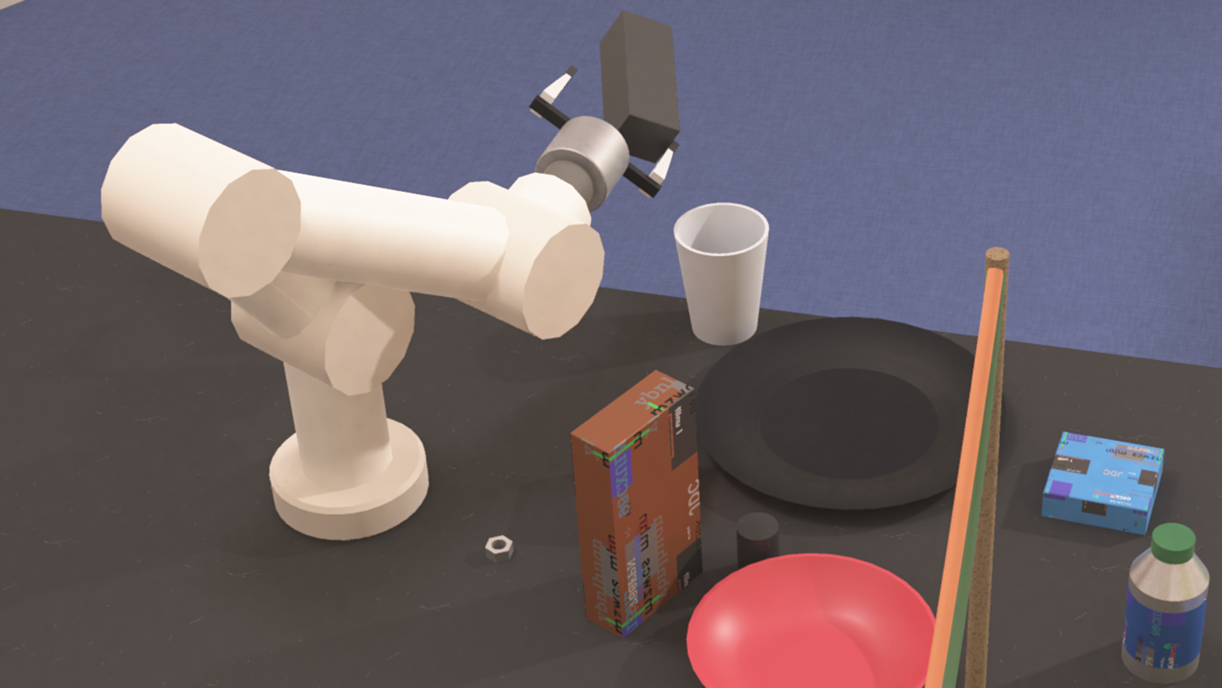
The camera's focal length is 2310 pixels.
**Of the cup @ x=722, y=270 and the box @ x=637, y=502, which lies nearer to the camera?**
The box.

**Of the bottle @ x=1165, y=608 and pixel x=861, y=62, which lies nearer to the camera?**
The bottle @ x=1165, y=608.

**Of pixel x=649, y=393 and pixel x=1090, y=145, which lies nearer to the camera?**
Pixel x=649, y=393.

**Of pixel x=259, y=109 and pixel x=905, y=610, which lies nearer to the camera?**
Pixel x=905, y=610.

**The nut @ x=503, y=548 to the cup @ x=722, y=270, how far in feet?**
About 1.1ft.

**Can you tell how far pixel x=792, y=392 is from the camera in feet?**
About 6.5ft.

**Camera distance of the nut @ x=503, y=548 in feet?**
About 6.0ft.

